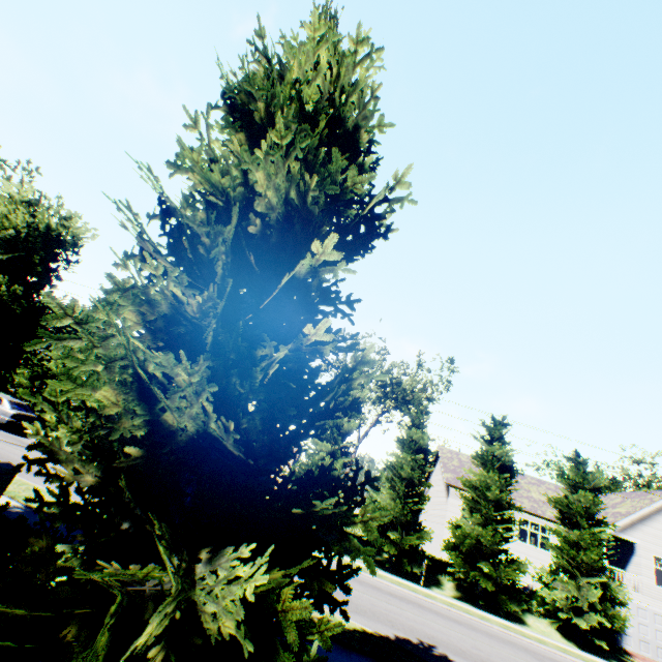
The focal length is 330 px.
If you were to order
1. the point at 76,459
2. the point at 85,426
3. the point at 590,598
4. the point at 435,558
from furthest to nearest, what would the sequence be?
the point at 435,558 > the point at 85,426 > the point at 590,598 > the point at 76,459

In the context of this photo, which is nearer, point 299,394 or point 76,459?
point 76,459

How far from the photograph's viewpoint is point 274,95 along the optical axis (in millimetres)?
4348

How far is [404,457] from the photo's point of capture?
21859mm

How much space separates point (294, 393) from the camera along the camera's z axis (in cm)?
486

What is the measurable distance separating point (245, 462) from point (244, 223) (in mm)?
2834

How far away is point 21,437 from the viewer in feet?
62.0

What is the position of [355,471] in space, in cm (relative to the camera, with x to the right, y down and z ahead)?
(35, 200, 471)

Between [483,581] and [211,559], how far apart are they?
22.0 meters

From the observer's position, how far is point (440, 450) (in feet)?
120

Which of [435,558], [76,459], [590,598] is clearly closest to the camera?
[76,459]

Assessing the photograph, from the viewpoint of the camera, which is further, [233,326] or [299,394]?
[299,394]

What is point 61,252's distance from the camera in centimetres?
762

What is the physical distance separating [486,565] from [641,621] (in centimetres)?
1433

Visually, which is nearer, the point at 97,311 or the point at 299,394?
the point at 97,311

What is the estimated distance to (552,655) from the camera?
14266 mm

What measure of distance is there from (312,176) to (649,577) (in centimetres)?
3623

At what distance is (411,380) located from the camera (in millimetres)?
42094

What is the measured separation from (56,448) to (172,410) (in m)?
1.82

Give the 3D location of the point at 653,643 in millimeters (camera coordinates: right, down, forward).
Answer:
(21644, 21018, 22234)

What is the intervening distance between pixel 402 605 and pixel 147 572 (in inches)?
556

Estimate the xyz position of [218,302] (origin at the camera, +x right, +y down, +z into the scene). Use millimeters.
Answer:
(-1168, -296, 3445)

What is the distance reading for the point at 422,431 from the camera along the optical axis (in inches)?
922
